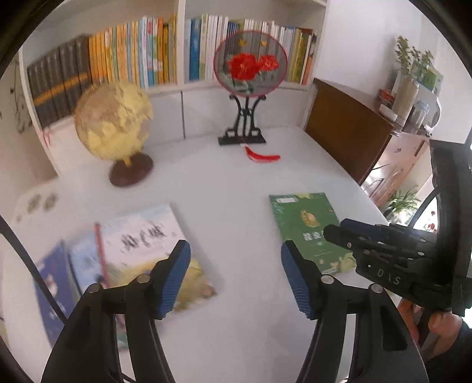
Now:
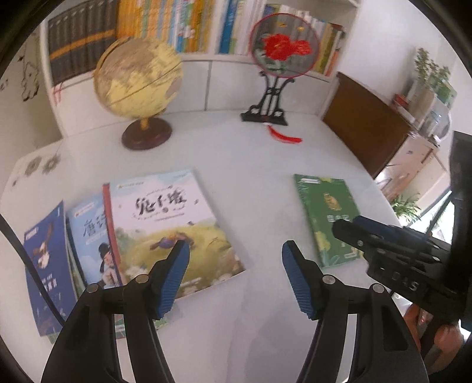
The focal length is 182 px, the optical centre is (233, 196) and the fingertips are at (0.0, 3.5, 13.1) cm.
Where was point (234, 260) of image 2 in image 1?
[207, 285]
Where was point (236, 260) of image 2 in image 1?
[208, 285]
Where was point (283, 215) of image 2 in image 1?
[258, 237]
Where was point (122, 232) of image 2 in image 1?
[113, 266]
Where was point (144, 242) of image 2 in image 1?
[131, 273]
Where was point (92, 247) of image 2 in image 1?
[90, 279]
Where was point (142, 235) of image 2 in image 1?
[129, 267]
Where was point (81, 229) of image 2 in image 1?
[80, 264]
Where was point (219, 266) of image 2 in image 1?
[193, 291]
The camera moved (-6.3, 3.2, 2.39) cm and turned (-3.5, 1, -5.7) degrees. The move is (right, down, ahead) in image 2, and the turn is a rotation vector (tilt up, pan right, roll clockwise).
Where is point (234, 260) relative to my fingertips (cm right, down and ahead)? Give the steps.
Match in image 1: (207, 285)
Lens distortion: too large to triangulate
Depth ≈ 25.7 cm
Right of the camera ≈ 0.2 cm
Down from the camera ≈ 9.5 cm
From the fingertips = (right, down, depth) − fingertips = (0.2, 9.5, 25.7) − (0.0, 3.5, 13.1) = (0.2, 6.0, 12.6) cm
Would the fingertips close on that exact spot? no
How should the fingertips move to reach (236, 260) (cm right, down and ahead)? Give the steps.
Match in image 1: (208, 285)
Lens distortion: too large to triangulate
Depth ≈ 25.7 cm
Right of the camera ≈ 0.5 cm
Down from the camera ≈ 9.5 cm
From the fingertips = (right, down, depth) − fingertips = (0.5, 9.5, 25.7) − (0.0, 3.5, 13.1) = (0.5, 6.0, 12.6) cm
Would the fingertips close on that exact spot? no
